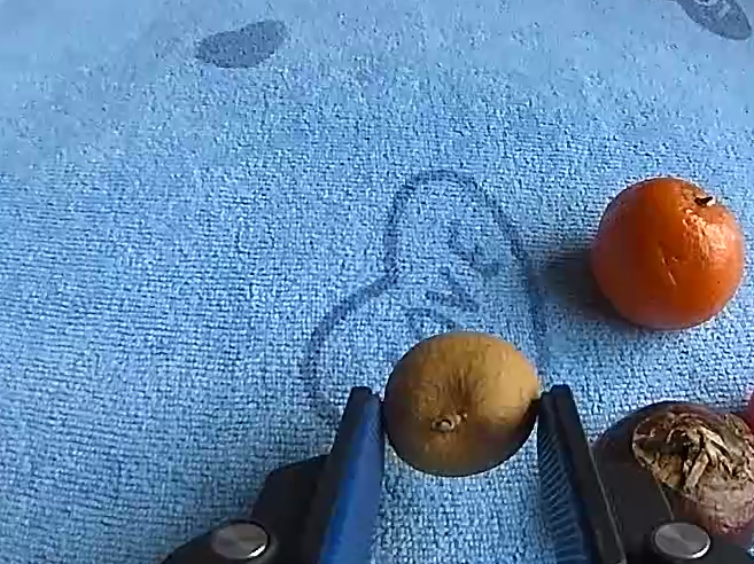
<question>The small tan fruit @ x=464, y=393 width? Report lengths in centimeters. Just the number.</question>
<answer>2.6</answer>
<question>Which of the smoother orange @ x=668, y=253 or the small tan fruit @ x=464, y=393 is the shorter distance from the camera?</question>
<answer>small tan fruit</answer>
